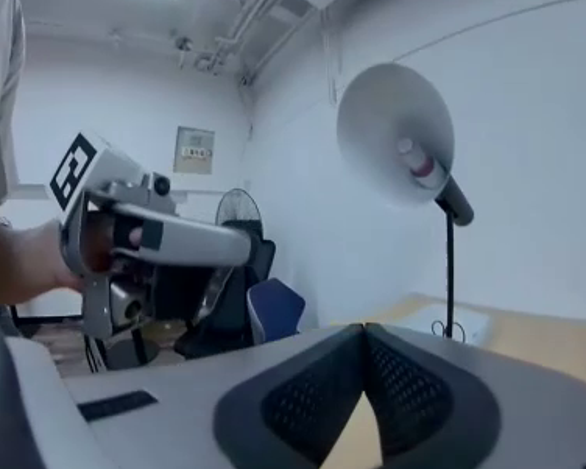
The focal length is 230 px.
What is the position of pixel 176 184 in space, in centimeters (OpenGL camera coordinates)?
(-146.9, 58.6, -295.3)

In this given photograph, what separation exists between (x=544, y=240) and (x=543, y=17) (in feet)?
3.389

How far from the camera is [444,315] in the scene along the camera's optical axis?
26.94 inches

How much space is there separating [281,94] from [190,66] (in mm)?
1513

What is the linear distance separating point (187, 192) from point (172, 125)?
0.865m

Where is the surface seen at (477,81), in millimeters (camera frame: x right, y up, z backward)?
(815, 725, -728)

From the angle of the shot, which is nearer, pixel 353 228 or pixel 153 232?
pixel 153 232

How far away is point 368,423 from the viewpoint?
399mm

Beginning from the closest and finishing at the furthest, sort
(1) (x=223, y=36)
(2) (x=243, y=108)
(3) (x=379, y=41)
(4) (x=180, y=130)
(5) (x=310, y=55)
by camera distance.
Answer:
(3) (x=379, y=41) < (5) (x=310, y=55) < (1) (x=223, y=36) < (4) (x=180, y=130) < (2) (x=243, y=108)

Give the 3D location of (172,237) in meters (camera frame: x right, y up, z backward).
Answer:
(-0.073, -0.003, -0.144)

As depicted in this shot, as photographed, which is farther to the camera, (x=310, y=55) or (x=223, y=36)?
(x=223, y=36)

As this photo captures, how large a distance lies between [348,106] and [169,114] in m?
3.335

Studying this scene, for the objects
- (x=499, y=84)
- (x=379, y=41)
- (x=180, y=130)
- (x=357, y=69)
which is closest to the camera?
(x=499, y=84)

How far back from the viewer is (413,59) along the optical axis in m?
1.025

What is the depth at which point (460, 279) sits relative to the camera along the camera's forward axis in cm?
90.8

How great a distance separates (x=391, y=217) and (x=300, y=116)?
1.431m

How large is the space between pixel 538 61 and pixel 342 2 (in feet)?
6.246

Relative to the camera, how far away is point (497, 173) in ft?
2.350

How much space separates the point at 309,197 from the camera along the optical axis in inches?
78.53

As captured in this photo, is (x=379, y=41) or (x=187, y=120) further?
(x=187, y=120)

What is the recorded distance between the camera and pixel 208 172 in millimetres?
3129

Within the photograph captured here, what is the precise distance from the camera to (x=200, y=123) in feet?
9.887

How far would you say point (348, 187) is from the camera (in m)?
1.566
